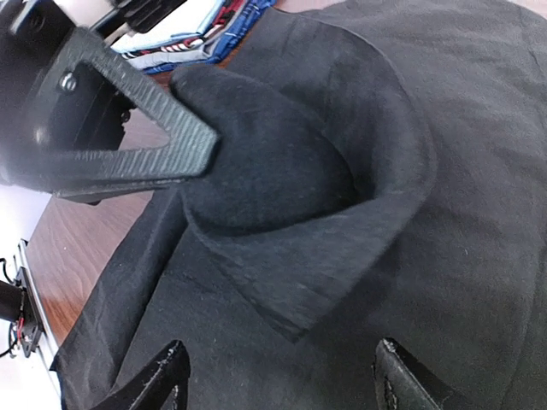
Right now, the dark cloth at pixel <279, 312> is 30 mm from the gripper tips.
